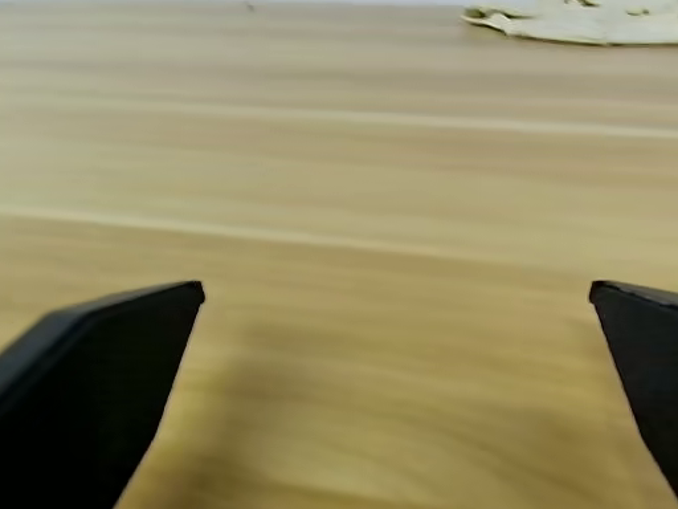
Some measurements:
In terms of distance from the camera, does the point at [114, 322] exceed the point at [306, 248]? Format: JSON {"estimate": false}
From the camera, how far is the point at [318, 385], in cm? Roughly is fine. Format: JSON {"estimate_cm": 11}
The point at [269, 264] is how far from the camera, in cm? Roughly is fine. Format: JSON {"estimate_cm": 15}
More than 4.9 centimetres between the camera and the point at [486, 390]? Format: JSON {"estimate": true}
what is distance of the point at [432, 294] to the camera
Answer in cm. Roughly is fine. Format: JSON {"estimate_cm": 13}
